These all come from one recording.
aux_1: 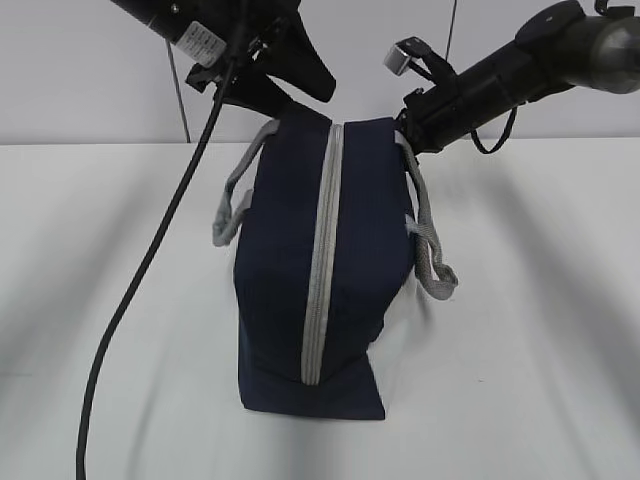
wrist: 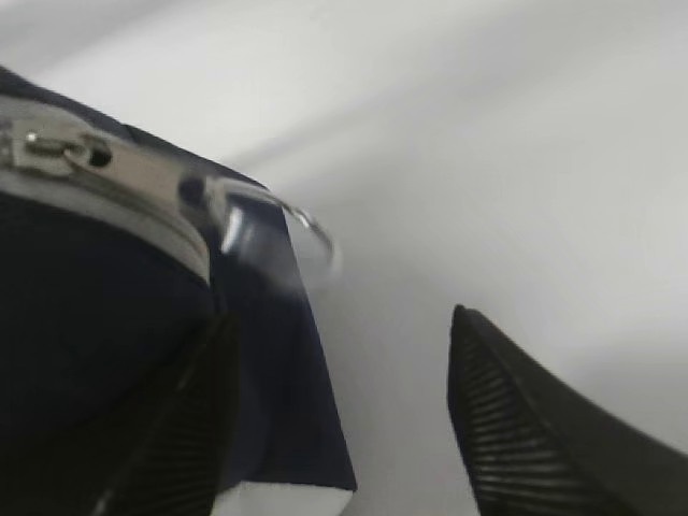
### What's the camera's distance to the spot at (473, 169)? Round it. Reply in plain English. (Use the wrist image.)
It's 26 cm away.

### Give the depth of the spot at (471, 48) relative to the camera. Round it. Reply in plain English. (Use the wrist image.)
It's 29 cm away.

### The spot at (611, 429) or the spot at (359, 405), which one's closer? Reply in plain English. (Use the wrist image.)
Going with the spot at (611, 429).

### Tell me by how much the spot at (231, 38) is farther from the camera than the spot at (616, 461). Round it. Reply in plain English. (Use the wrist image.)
Looks like 28 cm.

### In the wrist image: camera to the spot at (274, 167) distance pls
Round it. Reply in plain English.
30 cm from the camera.

